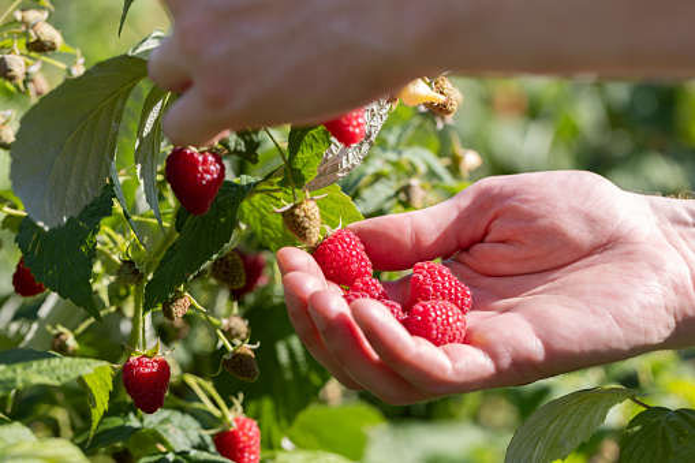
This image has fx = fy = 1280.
From the green leaf @ (73,139) to the stem @ (284,163) it is 6.8 cm.
The raspberry @ (437,286) has a depth from the camera of 45.7 cm.
In camera coordinates, the stem @ (284,163) has a depth of 41.7 cm.
The depth at the green leaf @ (73,139) is 40.3 cm.
